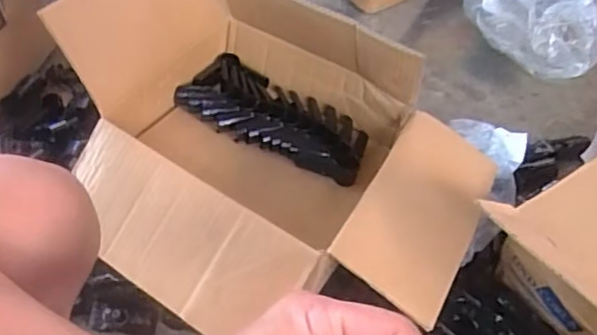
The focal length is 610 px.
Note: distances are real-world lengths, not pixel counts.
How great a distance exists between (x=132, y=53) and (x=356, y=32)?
0.28m

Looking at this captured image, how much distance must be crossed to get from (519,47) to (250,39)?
1.552ft

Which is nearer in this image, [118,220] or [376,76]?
[118,220]

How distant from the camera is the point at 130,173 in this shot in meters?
0.69

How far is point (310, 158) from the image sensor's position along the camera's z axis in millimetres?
827

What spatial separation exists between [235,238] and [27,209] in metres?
0.30

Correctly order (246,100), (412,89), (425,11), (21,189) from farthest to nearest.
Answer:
(425,11) → (246,100) → (412,89) → (21,189)

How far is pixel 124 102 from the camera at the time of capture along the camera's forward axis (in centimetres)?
75.6

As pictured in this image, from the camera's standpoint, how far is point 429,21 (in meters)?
1.17

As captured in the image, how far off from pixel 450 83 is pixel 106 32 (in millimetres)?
592

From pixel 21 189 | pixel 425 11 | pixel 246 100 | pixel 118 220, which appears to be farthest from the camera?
pixel 425 11

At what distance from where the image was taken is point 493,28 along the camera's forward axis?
106.4 cm

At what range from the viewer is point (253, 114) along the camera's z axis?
33.11 inches

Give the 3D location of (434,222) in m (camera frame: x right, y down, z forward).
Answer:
(0.152, 0.061, 0.705)

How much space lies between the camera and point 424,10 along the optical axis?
3.880ft

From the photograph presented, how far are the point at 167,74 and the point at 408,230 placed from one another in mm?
375

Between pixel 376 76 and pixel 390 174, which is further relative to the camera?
pixel 376 76

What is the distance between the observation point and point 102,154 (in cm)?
69.9

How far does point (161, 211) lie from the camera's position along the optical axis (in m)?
0.68

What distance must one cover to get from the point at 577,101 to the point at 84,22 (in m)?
0.79

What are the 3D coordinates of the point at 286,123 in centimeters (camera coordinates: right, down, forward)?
(-1.7, -6.1, 83.7)

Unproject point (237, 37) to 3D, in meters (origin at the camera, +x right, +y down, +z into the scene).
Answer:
(-0.090, -0.193, 0.895)
